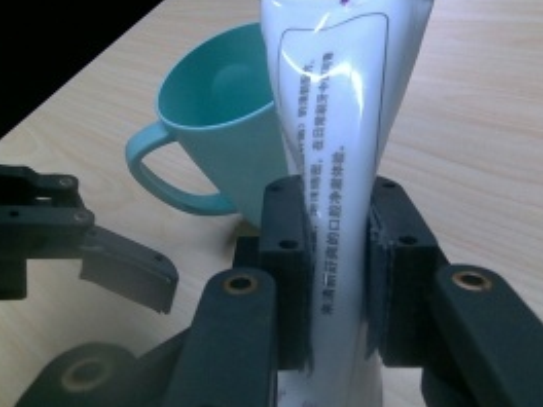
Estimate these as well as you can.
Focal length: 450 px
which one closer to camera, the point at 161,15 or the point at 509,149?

point at 509,149

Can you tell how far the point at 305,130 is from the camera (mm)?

88

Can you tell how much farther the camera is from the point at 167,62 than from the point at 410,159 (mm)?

190

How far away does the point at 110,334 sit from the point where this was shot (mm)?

281

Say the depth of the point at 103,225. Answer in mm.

346

